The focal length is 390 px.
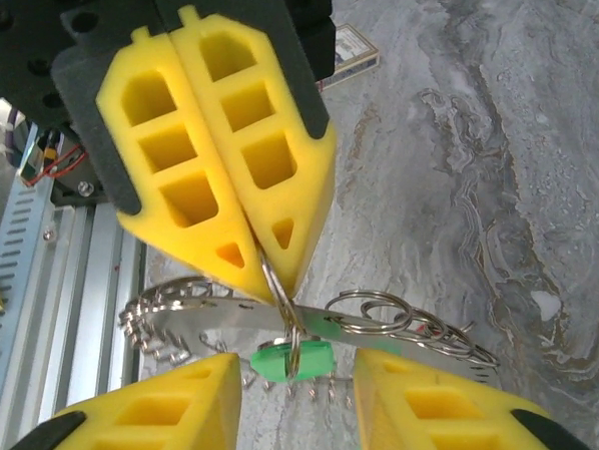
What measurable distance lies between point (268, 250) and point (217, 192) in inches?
0.65

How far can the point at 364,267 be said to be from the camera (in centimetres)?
30.1

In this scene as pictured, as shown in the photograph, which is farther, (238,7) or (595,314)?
(595,314)

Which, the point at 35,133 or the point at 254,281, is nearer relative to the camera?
the point at 254,281

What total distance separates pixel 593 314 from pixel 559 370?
49mm

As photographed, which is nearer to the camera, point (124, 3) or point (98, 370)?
point (124, 3)

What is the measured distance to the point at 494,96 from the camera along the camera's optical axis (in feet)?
1.23

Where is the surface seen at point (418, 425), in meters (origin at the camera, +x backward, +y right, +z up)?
(-0.060, 0.018, -0.031)

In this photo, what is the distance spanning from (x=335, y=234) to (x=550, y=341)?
166 millimetres

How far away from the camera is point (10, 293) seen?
0.32 metres

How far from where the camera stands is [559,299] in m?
0.28

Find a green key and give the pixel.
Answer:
[292,360]

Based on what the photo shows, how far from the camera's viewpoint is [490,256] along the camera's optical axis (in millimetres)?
297

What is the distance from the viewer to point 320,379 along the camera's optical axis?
0.26m

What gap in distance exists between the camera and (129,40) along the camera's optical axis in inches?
3.36

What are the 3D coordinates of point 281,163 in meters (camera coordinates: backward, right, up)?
(-0.093, -0.004, 0.014)

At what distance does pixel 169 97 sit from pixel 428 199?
27.3 cm

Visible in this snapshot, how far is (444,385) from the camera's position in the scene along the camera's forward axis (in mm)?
73
